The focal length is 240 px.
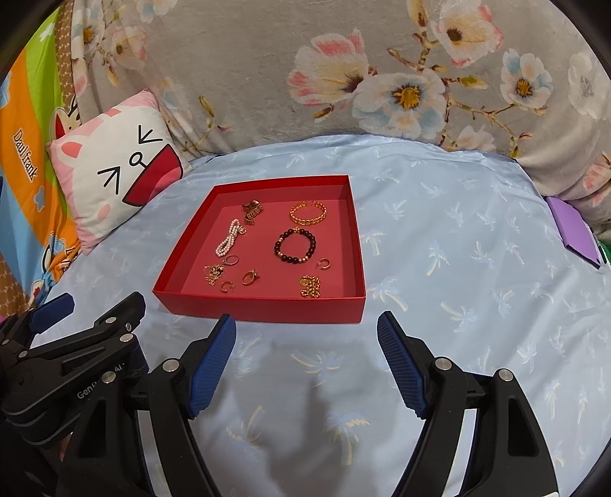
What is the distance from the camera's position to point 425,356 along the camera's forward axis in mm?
74

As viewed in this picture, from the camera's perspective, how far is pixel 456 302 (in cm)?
24.7

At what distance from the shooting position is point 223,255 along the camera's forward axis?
33.9cm

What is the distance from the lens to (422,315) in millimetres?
243

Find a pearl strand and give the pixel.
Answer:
[227, 243]

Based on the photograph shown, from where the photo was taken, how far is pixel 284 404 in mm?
193

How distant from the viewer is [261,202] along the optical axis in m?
0.420

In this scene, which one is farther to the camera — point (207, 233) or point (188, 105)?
point (188, 105)

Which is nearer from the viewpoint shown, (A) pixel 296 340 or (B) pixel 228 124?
(A) pixel 296 340

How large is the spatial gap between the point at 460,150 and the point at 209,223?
613mm

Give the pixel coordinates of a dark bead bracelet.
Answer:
(296, 245)

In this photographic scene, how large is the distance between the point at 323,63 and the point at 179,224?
1.455ft

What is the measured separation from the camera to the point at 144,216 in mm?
460

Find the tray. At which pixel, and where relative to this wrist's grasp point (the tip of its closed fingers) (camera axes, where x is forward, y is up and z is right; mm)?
(264, 308), offset (104, -15, -45)

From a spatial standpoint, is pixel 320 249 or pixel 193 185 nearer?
pixel 320 249

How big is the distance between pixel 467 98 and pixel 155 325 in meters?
0.725

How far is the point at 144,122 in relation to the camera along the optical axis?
0.430m

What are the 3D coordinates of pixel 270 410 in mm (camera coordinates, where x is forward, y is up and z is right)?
(189, -145, -34)

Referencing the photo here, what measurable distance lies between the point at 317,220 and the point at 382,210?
0.364 feet

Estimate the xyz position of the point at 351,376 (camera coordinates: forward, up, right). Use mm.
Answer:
(208, -116, 43)
